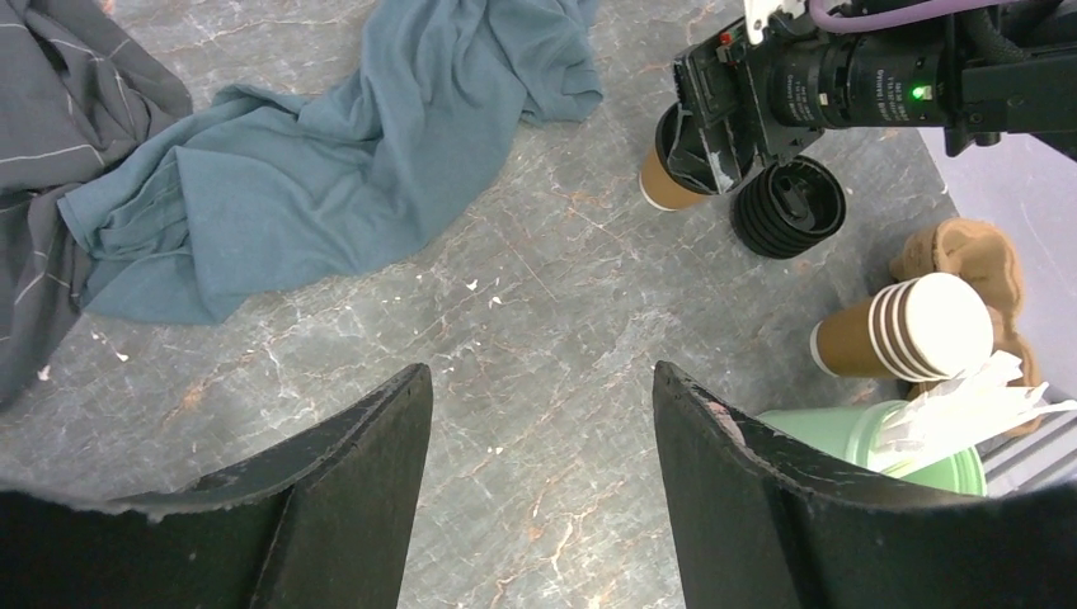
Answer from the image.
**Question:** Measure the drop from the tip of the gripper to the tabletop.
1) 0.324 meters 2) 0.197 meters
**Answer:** 1

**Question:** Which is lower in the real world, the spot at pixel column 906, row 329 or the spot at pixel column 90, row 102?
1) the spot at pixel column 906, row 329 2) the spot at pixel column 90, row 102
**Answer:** 2

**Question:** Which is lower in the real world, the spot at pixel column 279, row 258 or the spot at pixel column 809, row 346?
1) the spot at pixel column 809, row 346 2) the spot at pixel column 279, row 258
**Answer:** 1

